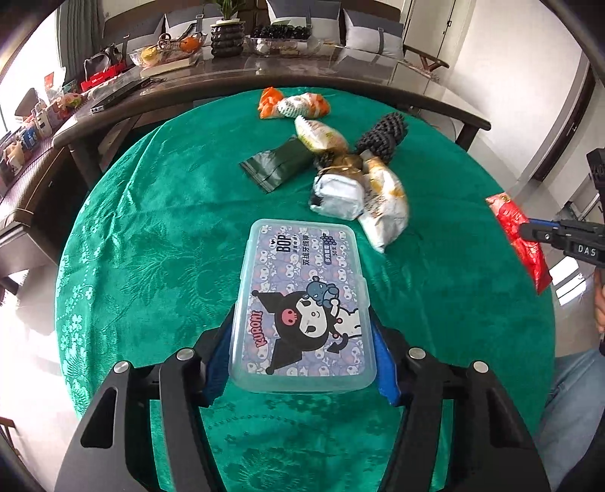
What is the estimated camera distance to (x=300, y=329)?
0.09m

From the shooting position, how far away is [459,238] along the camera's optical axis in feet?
0.70

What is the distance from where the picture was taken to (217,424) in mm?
107

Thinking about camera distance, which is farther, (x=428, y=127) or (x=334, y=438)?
(x=428, y=127)

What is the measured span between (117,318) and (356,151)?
0.913ft

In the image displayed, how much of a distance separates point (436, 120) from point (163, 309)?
116.1 centimetres

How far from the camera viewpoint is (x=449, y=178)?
10.91 inches

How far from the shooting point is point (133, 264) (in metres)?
0.16

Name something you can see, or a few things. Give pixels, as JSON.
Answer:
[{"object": "clear plastic box", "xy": [302, 302]}]

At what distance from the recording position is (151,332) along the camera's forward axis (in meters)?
0.13

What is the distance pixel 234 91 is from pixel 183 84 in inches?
4.28

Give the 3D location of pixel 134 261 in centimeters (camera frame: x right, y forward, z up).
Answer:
(-14.1, 15.7, -0.7)

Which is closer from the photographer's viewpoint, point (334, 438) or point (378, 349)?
point (378, 349)

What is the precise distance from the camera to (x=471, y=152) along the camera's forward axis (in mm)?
1424

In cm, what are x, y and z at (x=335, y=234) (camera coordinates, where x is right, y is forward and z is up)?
(1.8, 12.4, 1.0)

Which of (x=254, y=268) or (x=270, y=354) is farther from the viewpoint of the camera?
(x=254, y=268)

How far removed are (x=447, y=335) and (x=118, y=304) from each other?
26.2cm

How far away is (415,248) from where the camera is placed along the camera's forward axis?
196 millimetres
